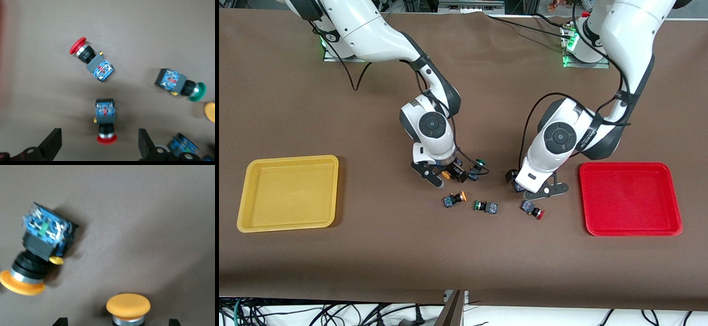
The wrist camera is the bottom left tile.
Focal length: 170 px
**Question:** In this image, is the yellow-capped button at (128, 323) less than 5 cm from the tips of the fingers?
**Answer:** yes

